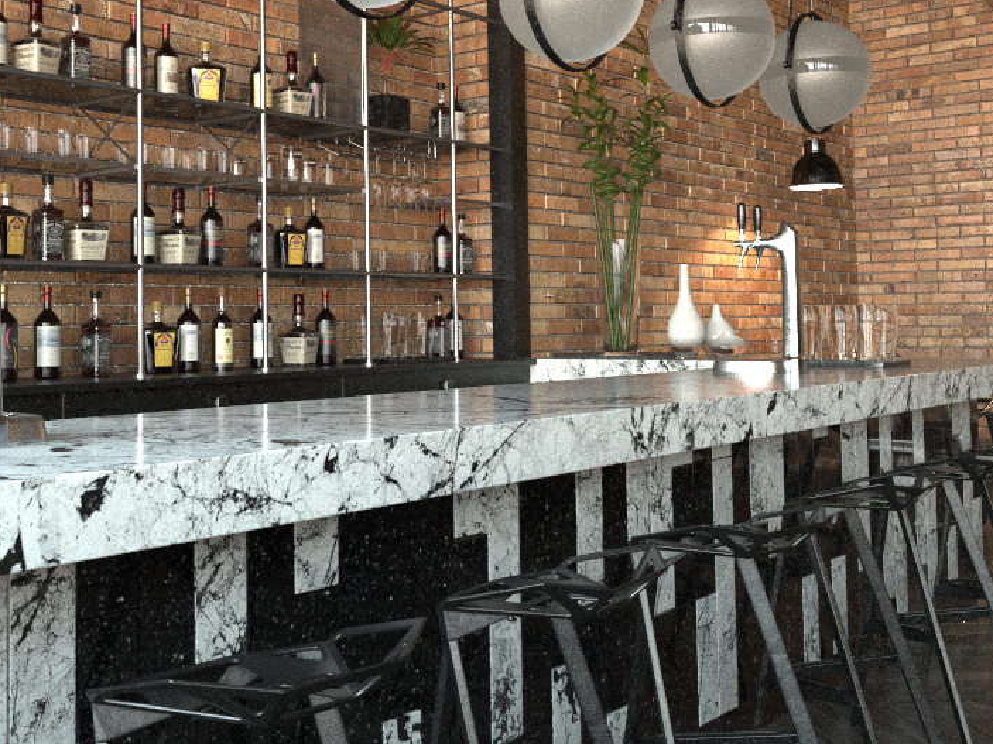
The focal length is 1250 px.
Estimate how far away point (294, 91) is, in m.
4.75
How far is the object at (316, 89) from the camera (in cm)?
493.9
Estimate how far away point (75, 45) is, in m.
4.05
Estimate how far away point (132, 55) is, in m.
4.23
